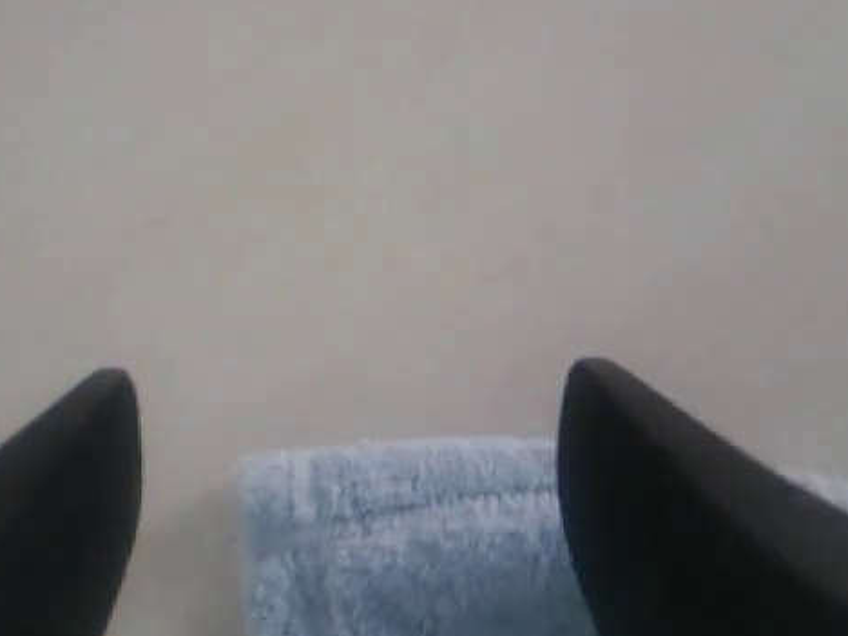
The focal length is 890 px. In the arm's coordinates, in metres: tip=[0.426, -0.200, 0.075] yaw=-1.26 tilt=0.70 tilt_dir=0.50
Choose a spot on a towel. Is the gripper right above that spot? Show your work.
Towel: at (412, 580)
Where the gripper would land: (418, 496)
Offset right in the image: about -0.001 m
Offset up in the image: about -0.017 m
Image right, in the arm's axes = (cos(yaw), sin(yaw)) = (cos(-1.26), sin(-1.26)) = (0.306, -0.952)
Image up, in the arm's axes = (-sin(yaw), cos(yaw)) = (0.952, 0.306)
Move = offset right * image right + offset up * image up = -0.001 * (0.306, -0.952) + (-0.017) * (0.952, 0.306) = (-0.016, -0.004) m
Target = tip + move = (0.426, -0.200) + (-0.016, -0.004) = (0.410, -0.204) m
Distance to move = sqrt((-0.016)^2 + (-0.004)^2) = 0.016 m
Lined up (within 0.02 m)? 0.016 < 0.02, so yes
